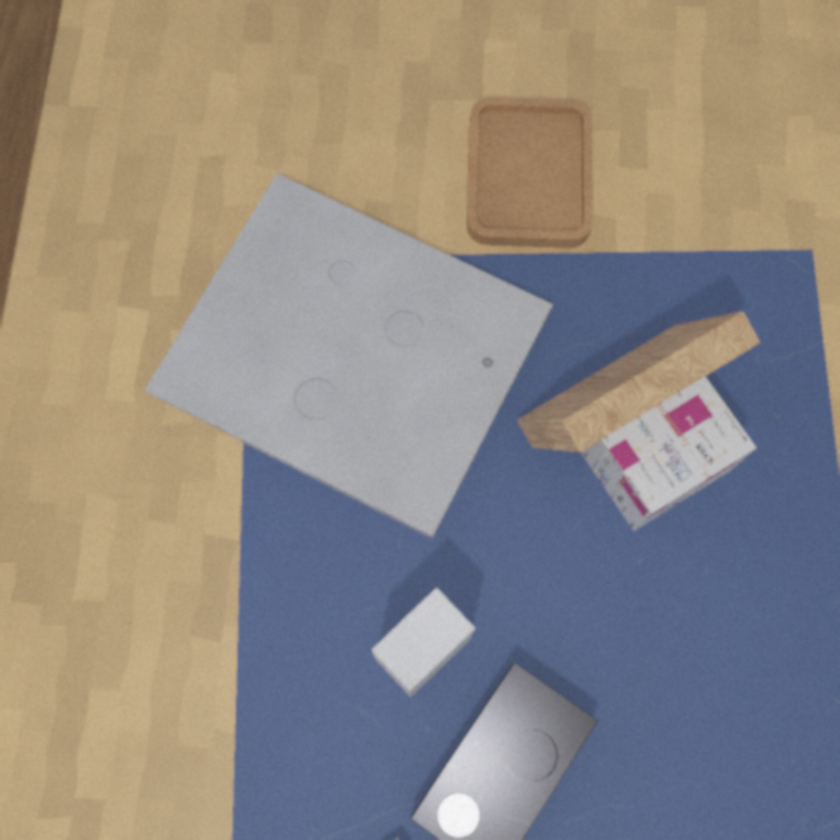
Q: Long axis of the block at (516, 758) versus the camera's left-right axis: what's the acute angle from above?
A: Roughly 55°
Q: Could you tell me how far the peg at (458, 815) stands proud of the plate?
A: Roughly 15 mm
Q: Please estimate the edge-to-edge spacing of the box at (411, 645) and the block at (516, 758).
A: Roughly 30 mm
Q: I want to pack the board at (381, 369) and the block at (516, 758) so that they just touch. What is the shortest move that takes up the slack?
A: Roughly 95 mm
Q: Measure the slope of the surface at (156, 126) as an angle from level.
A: Roughly 0°
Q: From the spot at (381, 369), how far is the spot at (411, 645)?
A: Roughly 200 mm
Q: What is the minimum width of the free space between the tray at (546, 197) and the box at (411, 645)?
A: Roughly 253 mm
